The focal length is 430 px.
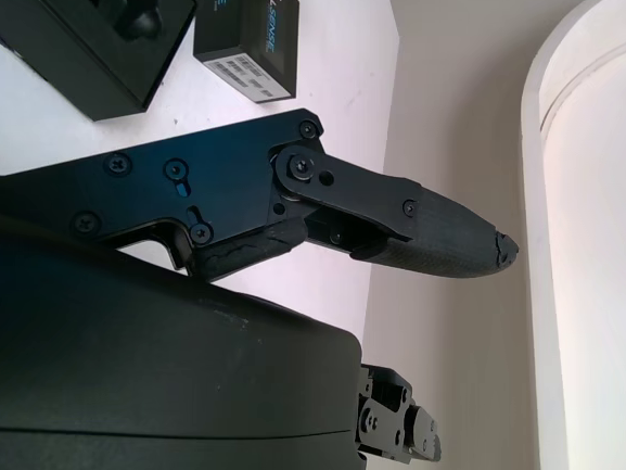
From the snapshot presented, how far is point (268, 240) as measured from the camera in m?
0.092

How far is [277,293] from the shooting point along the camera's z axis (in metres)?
0.452

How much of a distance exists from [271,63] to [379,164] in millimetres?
540

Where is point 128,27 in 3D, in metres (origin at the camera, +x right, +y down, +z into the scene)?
(-0.091, -0.102, 0.210)

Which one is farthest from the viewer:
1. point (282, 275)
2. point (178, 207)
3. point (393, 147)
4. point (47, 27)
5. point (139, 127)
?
point (393, 147)

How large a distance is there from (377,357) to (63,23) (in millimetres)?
663

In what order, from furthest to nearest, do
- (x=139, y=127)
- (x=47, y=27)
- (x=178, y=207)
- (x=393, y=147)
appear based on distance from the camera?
(x=393, y=147) → (x=139, y=127) → (x=47, y=27) → (x=178, y=207)

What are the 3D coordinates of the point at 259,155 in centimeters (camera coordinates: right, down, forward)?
(-1.1, -1.7, 9.1)

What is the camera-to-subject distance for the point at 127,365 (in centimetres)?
5.7

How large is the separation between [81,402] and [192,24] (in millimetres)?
314

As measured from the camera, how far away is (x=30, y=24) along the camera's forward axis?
178 millimetres

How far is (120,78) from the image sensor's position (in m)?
0.201

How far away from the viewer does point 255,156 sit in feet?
0.296

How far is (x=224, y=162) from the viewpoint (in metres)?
0.087

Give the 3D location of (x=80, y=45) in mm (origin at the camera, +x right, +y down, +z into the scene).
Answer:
(-99, -81, 183)

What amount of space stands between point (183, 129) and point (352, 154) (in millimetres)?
414

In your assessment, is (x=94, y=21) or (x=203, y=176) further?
(x=94, y=21)

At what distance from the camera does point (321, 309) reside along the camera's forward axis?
576mm

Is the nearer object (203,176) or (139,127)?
(203,176)

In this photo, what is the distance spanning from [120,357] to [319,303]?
518mm

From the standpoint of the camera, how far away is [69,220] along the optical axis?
0.237 ft

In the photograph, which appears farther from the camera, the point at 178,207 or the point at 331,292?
the point at 331,292

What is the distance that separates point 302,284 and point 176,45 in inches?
13.00
